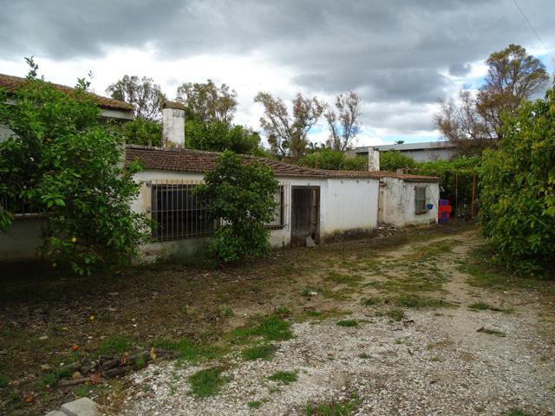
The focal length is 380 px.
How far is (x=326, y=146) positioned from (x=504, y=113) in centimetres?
2976

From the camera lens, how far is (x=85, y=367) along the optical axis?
13.3ft

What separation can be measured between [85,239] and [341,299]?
4.42 metres

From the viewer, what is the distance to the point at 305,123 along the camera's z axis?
40688 mm

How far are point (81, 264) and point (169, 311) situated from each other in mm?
2941

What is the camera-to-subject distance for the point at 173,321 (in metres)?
5.55

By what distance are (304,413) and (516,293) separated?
19.2 feet

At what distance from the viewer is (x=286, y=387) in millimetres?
3689

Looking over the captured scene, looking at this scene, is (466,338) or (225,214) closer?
(466,338)

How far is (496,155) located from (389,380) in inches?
314

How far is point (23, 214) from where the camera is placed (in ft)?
25.8

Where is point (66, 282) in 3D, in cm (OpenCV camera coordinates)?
(-396, 139, 716)

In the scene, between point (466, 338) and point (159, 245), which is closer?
point (466, 338)

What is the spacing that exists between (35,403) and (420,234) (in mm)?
14415

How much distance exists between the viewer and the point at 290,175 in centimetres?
1168

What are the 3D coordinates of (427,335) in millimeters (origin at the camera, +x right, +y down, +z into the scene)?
(1970, 1684, 5023)

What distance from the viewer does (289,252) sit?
11.3 metres

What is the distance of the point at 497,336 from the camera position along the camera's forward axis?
5.02 metres

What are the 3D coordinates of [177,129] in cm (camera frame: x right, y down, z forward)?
(-296, -232, 1126)

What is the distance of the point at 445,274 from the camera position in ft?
29.0

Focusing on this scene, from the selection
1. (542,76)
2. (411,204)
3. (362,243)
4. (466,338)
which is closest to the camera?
(466,338)

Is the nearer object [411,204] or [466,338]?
[466,338]

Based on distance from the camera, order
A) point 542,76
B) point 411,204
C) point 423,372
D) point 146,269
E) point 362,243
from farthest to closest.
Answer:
1. point 542,76
2. point 411,204
3. point 362,243
4. point 146,269
5. point 423,372
